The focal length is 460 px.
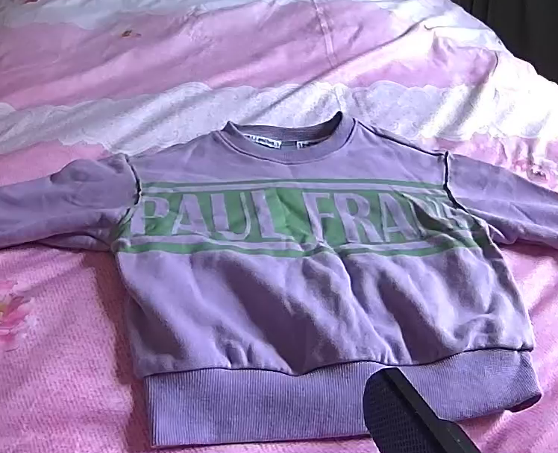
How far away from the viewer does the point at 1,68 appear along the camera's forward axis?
2.142 ft

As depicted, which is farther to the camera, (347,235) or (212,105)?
(212,105)

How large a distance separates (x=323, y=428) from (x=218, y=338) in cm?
10.2

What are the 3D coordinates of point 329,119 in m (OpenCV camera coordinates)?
(0.068, -0.137, 0.581)

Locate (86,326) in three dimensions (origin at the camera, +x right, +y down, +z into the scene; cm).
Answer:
(-14.6, 7.8, 32.3)

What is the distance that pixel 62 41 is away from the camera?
2.380 ft

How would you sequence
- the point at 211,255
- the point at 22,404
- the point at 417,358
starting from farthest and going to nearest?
the point at 211,255, the point at 417,358, the point at 22,404

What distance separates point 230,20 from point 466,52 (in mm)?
462

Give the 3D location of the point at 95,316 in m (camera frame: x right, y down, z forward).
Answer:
(-0.142, 0.071, 0.331)

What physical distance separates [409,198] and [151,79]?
16.62 inches

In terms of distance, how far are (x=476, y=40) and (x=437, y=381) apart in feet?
2.818

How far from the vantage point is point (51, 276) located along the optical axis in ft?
1.177

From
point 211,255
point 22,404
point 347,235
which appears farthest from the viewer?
point 347,235

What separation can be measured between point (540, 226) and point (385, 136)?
9.00 inches

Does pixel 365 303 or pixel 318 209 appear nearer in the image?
pixel 365 303

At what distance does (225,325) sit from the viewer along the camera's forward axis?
13.07 inches

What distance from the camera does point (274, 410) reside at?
0.999 feet

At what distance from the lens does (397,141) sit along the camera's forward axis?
0.577m

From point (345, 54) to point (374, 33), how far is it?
0.318ft

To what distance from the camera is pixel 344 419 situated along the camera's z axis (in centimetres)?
30.5

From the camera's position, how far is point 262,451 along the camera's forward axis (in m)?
0.287

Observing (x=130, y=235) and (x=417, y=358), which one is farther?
(x=130, y=235)

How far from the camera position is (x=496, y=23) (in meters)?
2.090
